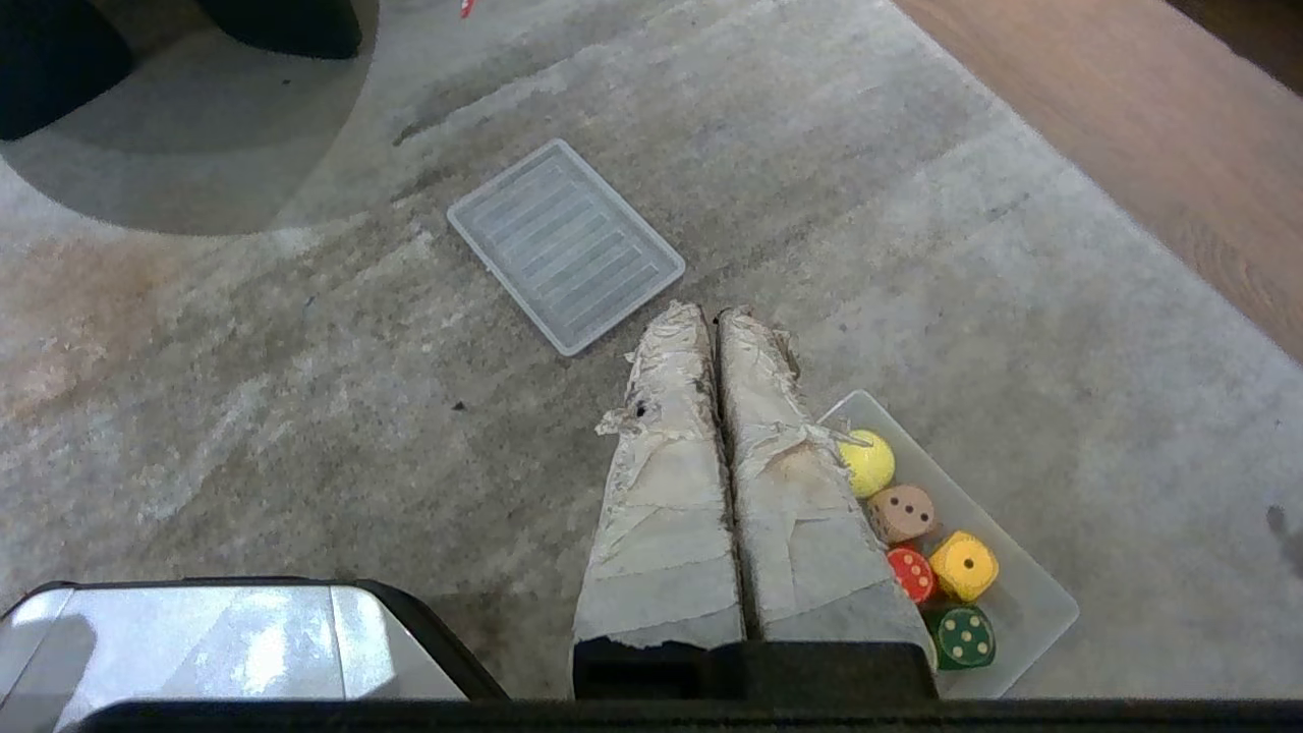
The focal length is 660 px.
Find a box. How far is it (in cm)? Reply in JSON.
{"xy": [1026, 600], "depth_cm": 58.1}
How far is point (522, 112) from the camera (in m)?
0.907
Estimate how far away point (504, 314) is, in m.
0.781
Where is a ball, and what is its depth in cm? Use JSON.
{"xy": [867, 461], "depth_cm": 62.1}
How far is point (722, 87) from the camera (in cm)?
90.1
